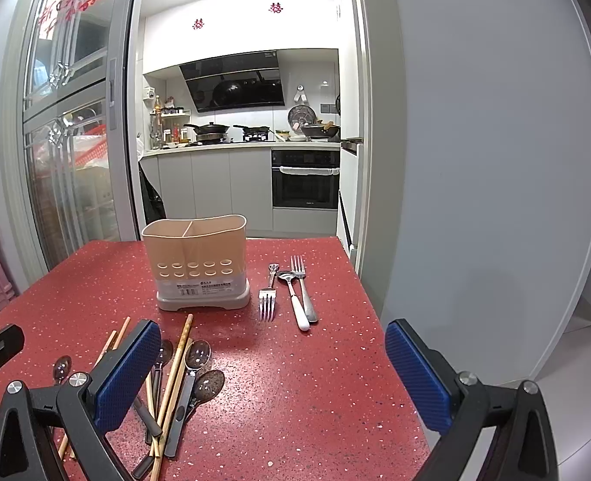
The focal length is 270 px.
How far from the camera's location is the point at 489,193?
0.873 feet

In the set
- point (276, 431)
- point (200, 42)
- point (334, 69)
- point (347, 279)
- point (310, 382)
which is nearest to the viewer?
point (276, 431)

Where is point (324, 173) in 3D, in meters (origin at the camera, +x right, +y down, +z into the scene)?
(0.213, -0.487, 1.906)

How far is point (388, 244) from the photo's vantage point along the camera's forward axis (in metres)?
0.533

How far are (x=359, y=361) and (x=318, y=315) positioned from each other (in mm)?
109

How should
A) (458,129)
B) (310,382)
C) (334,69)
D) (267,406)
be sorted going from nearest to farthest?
1. (267,406)
2. (310,382)
3. (458,129)
4. (334,69)

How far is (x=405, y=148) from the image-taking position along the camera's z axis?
1.506 ft

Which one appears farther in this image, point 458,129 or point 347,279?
point 347,279

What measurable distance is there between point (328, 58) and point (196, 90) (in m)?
1.263

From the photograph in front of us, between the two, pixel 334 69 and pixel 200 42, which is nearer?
pixel 200 42

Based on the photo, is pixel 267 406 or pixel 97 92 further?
pixel 97 92

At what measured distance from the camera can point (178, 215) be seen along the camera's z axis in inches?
87.03

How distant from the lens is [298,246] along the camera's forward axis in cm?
63.6

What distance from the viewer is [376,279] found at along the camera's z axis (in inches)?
22.25

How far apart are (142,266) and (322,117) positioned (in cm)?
216.1

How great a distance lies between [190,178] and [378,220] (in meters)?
1.944

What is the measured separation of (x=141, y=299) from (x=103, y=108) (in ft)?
1.926

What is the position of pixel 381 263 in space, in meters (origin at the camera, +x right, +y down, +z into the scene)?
(0.186, 0.049, 0.550)

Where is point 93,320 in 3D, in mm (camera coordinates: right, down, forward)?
(-331, 132, 330)

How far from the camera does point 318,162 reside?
6.312 ft

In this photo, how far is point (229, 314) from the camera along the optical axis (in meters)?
0.387

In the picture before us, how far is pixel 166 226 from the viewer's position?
39.2 cm

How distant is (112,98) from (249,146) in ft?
4.713
